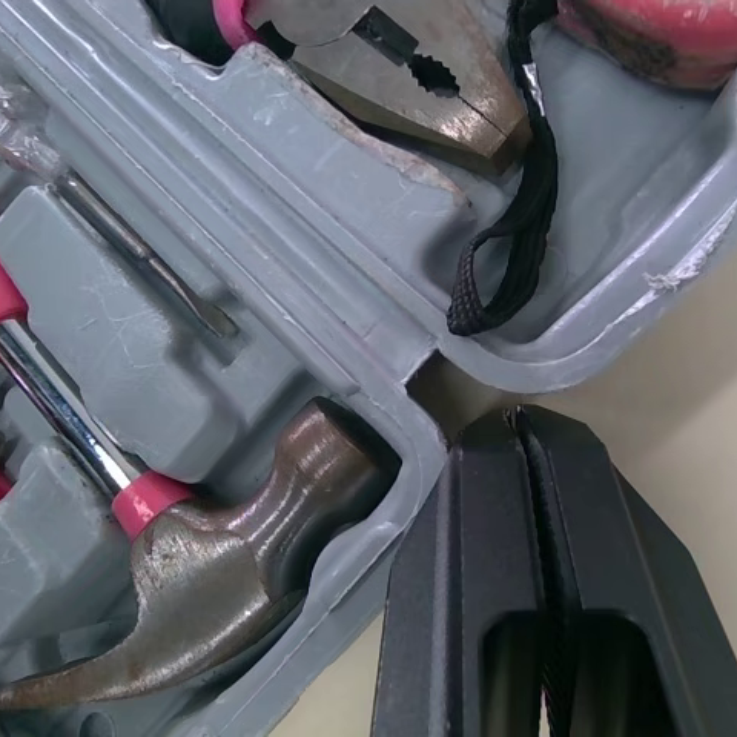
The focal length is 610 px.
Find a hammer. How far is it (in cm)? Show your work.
Pixel: (194, 599)
Endpoints: (141, 530), (265, 645)
Span in the image = √((265 − 141)² + (645 − 530)²) = 169 px
Actual span ≈ 2.8 cm
Depth = focal length × actual span / span in the image = 610 × 2.8 / 169 = 10.1 cm
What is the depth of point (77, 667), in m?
0.095
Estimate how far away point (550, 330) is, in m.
0.087
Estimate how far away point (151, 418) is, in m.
0.103
